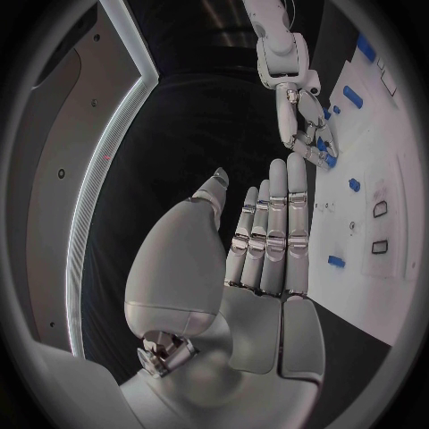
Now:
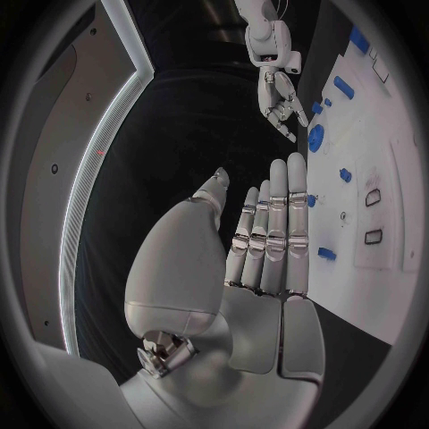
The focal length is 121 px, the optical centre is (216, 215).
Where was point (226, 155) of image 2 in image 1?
[233, 159]
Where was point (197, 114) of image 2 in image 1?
[203, 119]
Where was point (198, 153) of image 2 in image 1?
[205, 158]
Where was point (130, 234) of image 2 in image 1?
[137, 239]
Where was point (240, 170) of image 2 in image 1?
[248, 175]
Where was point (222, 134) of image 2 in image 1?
[228, 139]
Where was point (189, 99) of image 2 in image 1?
[194, 104]
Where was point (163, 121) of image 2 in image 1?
[169, 125]
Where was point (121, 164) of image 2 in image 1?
[127, 169]
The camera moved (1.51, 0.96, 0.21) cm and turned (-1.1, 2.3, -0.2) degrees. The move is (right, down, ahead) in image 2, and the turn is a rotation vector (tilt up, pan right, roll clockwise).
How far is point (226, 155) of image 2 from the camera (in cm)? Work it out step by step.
In image 1: (233, 159)
Lens distortion: too large to triangulate
Estimated depth ~ 65.0 cm
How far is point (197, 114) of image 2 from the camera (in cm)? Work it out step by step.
In image 1: (203, 119)
Lens distortion: too large to triangulate
Estimated depth ~ 72.3 cm
